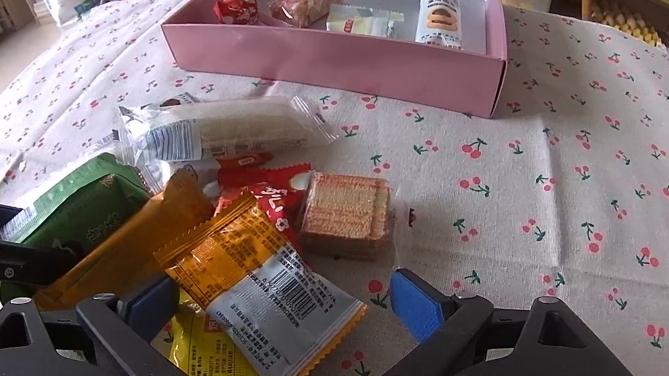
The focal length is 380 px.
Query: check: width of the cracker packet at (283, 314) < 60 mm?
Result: Yes.
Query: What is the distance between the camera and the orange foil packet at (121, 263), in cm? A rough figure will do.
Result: Close to 16 cm.
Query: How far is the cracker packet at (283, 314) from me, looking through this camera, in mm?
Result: The camera is 132 mm from the cracker packet at (283, 314).
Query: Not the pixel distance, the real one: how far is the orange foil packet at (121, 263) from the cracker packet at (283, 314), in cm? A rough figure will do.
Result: Just about 8 cm.
